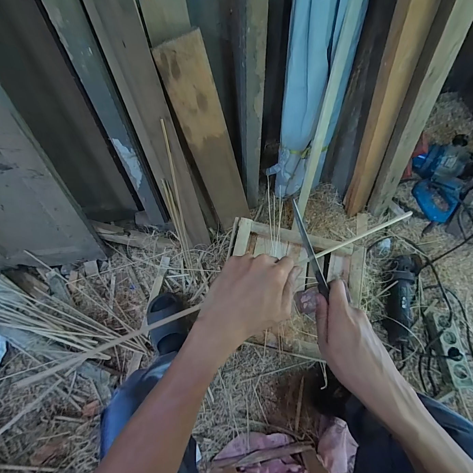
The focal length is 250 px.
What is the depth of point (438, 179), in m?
0.783
